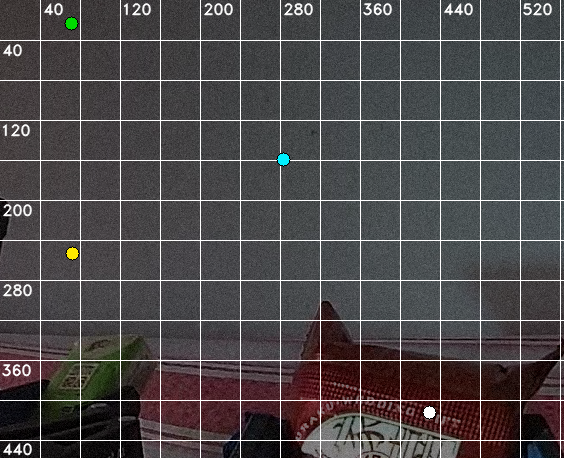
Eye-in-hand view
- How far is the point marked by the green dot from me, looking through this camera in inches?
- roughly 12.6 inches
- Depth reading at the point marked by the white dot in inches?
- roughly 3.9 inches
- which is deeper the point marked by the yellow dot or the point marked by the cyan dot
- the point marked by the yellow dot
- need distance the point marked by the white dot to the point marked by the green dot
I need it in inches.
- roughly 13.0 inches
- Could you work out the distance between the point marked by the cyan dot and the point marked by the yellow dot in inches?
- roughly 7.5 inches
